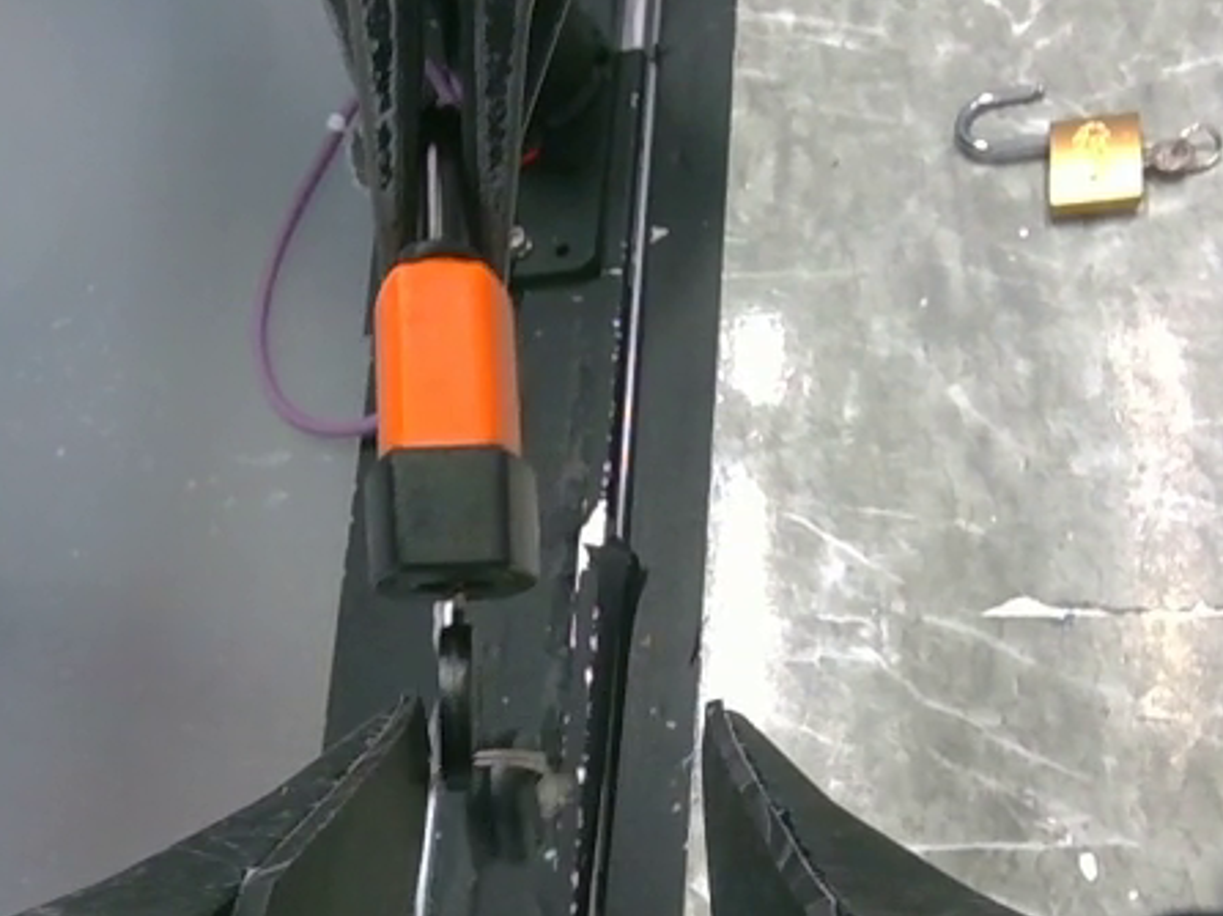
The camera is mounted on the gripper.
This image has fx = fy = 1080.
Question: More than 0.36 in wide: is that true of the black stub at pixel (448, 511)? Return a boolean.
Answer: True

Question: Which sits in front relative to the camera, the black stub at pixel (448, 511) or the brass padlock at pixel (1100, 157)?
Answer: Going with the black stub.

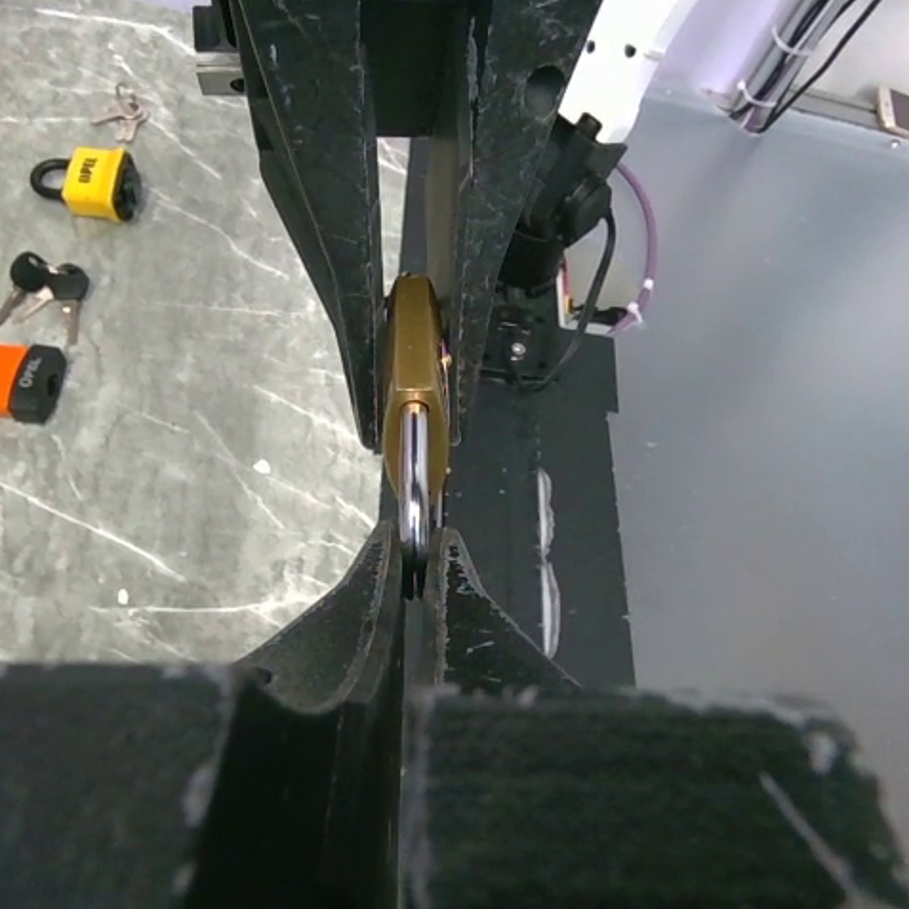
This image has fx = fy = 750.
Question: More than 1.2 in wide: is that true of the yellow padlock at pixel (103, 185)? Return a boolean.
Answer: True

